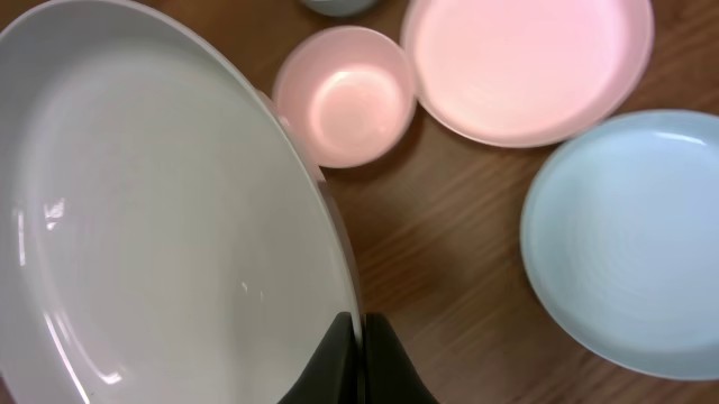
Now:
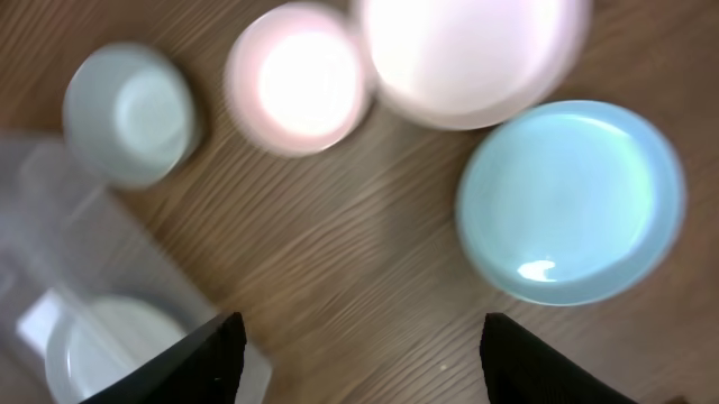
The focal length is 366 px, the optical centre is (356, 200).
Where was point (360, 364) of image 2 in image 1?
out of view
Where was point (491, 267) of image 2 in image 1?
[572, 318]
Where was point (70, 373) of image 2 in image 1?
out of view
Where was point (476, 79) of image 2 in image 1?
[535, 99]
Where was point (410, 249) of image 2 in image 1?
[466, 291]
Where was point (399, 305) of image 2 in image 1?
[453, 366]
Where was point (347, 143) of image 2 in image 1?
[394, 168]
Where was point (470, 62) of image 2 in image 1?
[526, 83]
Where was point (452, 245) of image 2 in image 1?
[518, 287]
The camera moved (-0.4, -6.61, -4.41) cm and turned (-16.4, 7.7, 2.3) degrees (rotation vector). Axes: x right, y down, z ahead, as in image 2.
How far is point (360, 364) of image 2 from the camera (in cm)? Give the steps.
Match in image 1: out of view, so can't triangulate
Estimated depth ≈ 39.3 cm
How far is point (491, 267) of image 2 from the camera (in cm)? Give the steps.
Match in image 1: (572, 318)
Lens distortion: small
Without the rotation = (572, 318) rotated by (16.4, -7.7, -2.3) degrees = (505, 199)
Shift in y = 199 − 267 = -68 px
Pixels from centre = 199 − 200 = -1 px
Depth = (focal length × move down − pixels from centre × move ahead) ÷ shift = (366 × (-6.61) − (-1) × (-4.41)) ÷ (-68) = (-2419.26 − 4.41) ÷ (-68) = -2423.67 ÷ (-68) = 35.6 cm
